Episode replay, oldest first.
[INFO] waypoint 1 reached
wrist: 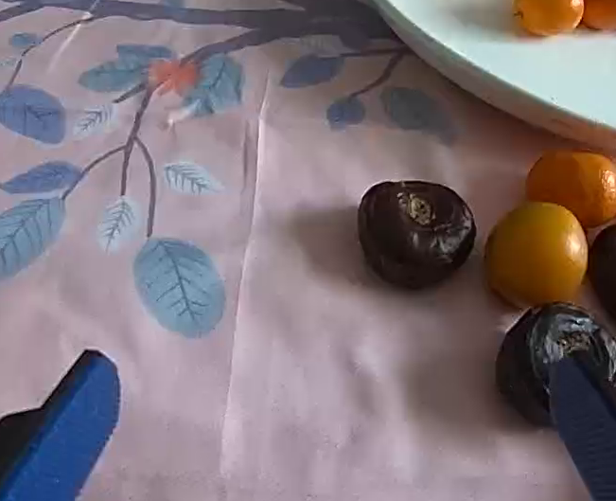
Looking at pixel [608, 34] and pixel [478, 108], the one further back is pixel [608, 34].
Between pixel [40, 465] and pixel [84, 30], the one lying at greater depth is pixel [84, 30].
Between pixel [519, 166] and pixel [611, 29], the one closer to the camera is pixel [519, 166].
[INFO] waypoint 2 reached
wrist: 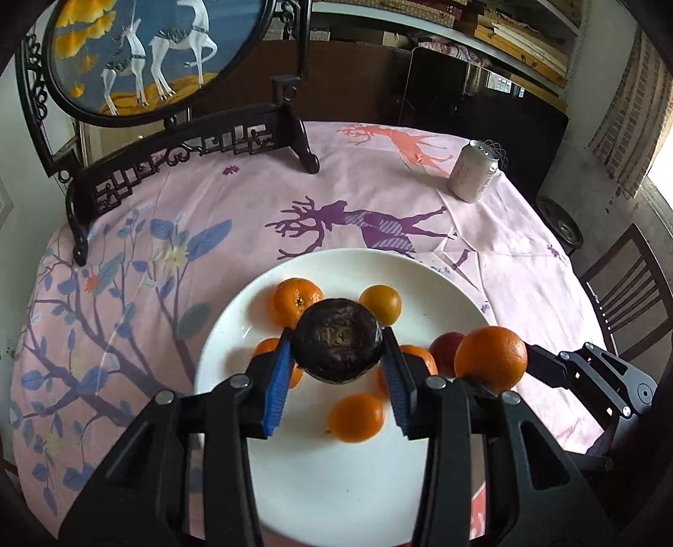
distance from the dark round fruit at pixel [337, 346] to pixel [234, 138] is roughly 0.348 m
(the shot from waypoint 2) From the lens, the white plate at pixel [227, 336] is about 0.181 m away.
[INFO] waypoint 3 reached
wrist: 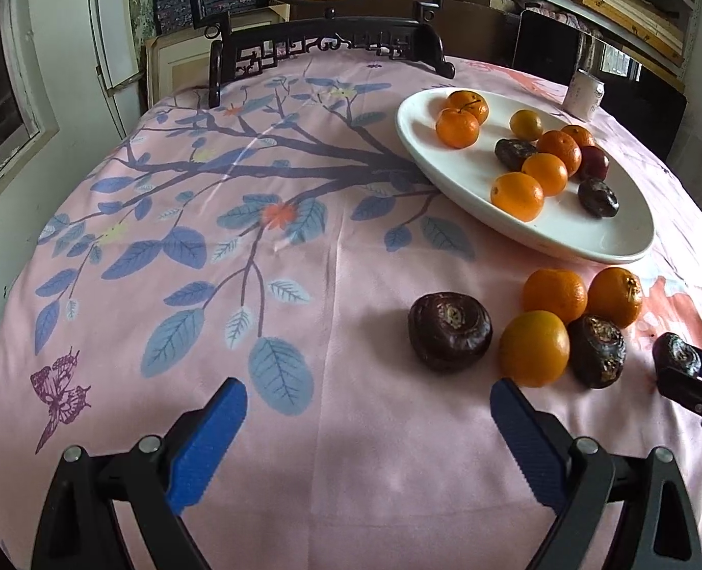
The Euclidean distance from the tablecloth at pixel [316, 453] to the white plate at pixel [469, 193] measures 0.156 m.
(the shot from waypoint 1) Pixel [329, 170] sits 0.223 m from the camera.
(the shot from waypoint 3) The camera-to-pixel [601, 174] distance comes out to 0.216 m.
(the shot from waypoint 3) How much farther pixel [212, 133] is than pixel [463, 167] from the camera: 0.060 m.
